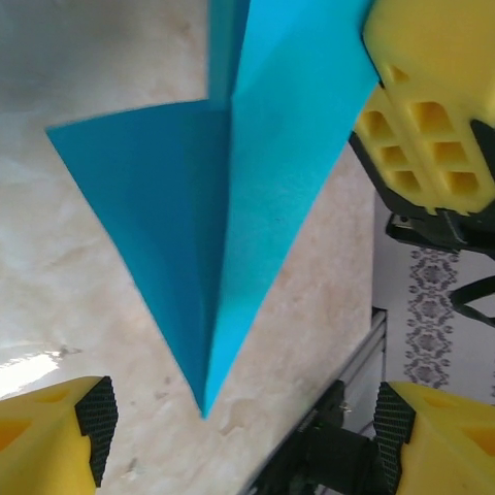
What's the spacing between the jaw tips and the paper plane at 230,206? Tell me briefly.
The distance separating the paper plane at 230,206 from the fingertips is 1.8in.
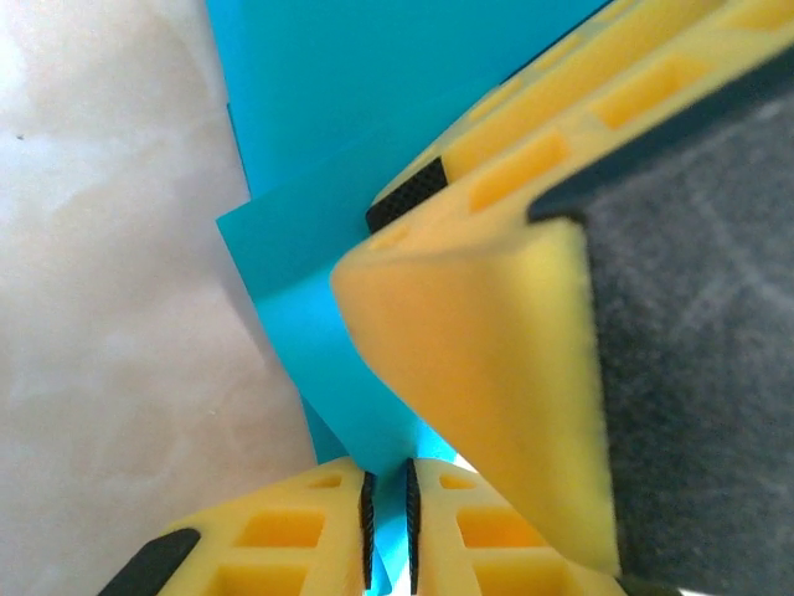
What's the spacing between the jaw tips and the paper at 336,138? Tell me briefly.
The distance separating the paper at 336,138 from the fingertips is 2.5in.
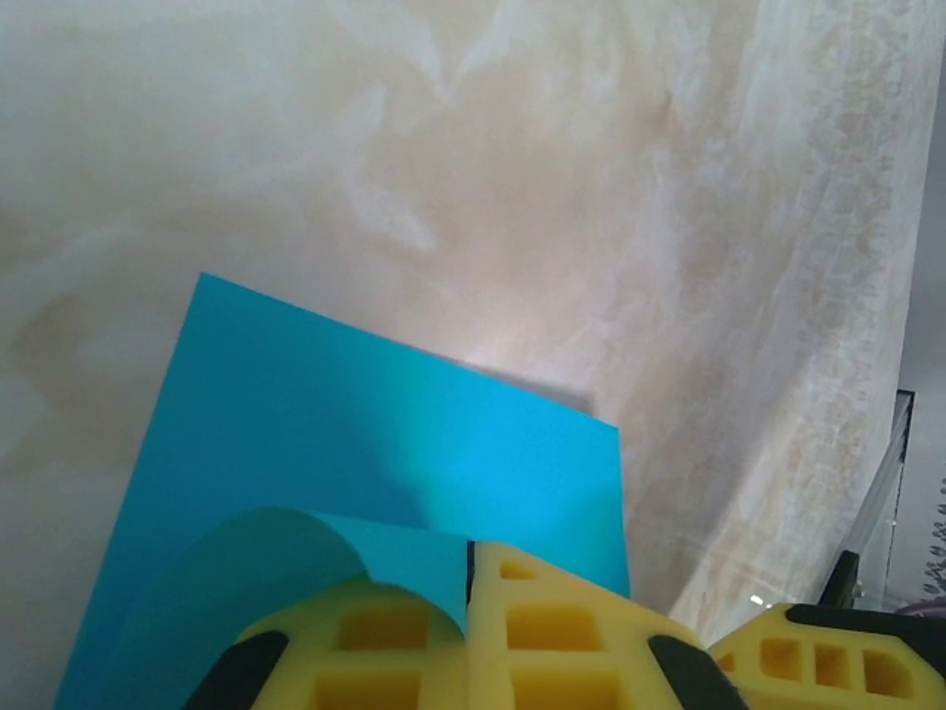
What's the spacing between the jaw tips and the paper at 370,429? Tell me briefly.
The distance separating the paper at 370,429 from the fingertips is 1.1in.
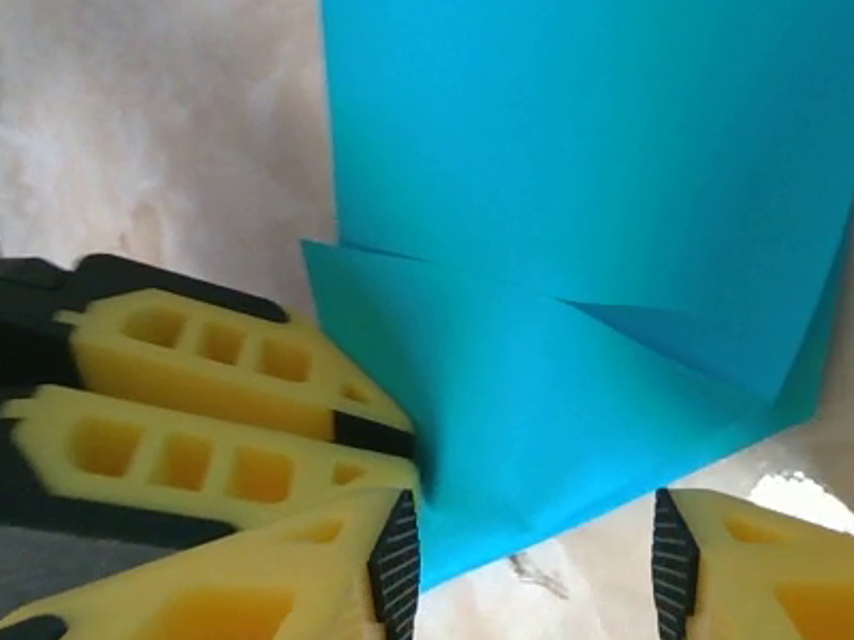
What's the spacing between the jaw tips and the paper at 618,9? Tell me briefly.
The distance separating the paper at 618,9 from the fingertips is 2.4in.
